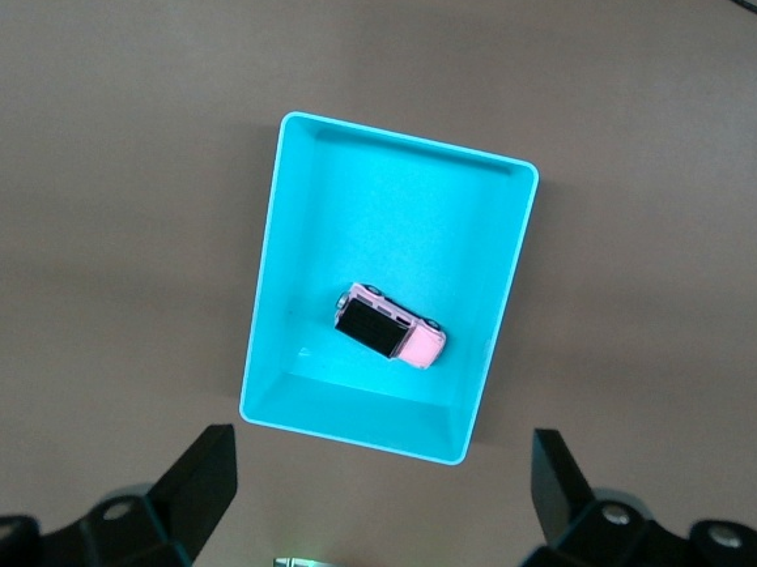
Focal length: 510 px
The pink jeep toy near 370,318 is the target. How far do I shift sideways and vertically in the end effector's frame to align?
left: 0.040 m and down: 0.051 m
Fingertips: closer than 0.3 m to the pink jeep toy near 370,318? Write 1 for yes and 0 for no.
0
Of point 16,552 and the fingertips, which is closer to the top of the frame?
the fingertips
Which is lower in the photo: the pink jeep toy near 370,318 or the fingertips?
the fingertips
